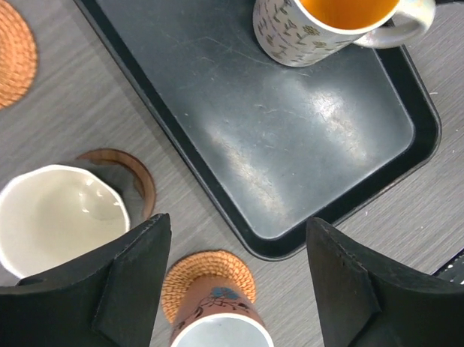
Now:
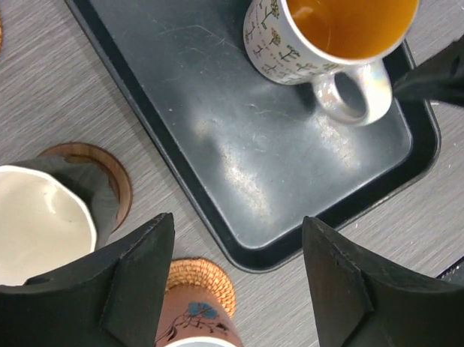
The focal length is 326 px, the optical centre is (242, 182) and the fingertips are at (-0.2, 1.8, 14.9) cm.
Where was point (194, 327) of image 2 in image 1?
[218, 305]
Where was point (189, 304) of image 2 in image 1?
[213, 288]
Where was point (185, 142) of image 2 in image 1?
[200, 142]
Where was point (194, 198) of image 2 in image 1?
[212, 194]
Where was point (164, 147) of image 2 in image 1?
[182, 148]
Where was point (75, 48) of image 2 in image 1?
[100, 65]
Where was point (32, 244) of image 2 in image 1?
[74, 236]
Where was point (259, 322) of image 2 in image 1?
[279, 309]
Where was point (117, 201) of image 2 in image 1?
[142, 200]
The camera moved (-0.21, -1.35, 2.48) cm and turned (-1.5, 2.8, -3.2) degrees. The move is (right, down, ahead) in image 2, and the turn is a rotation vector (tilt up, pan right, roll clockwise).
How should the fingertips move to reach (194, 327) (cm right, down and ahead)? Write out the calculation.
Same point in image 1: (218, 305)
Lens distortion: small
Without the rotation = (218, 305) rotated by (1.5, -2.8, 3.2) degrees = (196, 294)
Shift in y = 294 - 327 = -33 px
Pixels from centre = 294 - 182 = 112 px
Depth = (focal length × move down - pixels from centre × move ahead) / shift = (326 × (-1.35) - 112 × 2.48) / (-33) = (-440.1 - 277.76) / (-33) = -717.86 / (-33) = 21.8 cm
Right of the camera = (x - centre x) × depth / focal length = (194 - 242) × 21.8 / 326 = -3.2 cm
Down from the camera = (y - centre y) × depth / focal length = (327 - 182) × 21.8 / 326 = 9.7 cm
Offset = (right, down, depth) - fingertips = (-3.2, 9.7, 21.8) - (-0.2, 1.8, 14.9) = (-3.0, 7.9, 6.9) cm
If I closed now, would that point be between the fingertips? no
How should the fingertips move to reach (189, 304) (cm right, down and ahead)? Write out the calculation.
Same point in image 1: (213, 288)
Lens distortion: small
Without the rotation = (213, 288) rotated by (1.5, -2.8, 3.2) degrees = (192, 277)
Shift in y = 277 - 304 = -27 px
Pixels from centre = 277 - 182 = 95 px
Depth = (focal length × move down - pixels from centre × move ahead) / shift = (326 × (-1.35) - 95 × 2.48) / (-27) = (-440.1 - 235.6) / (-27) = -675.7 / (-27) = 25.0 cm
Right of the camera = (x - centre x) × depth / focal length = (189 - 242) × 25.0 / 326 = -4.1 cm
Down from the camera = (y - centre y) × depth / focal length = (304 - 182) × 25.0 / 326 = 9.4 cm
Offset = (right, down, depth) - fingertips = (-4.1, 9.4, 25.0) - (-0.2, 1.8, 14.9) = (-3.9, 7.6, 10.1) cm
If I closed now, would that point be between the fingertips? no
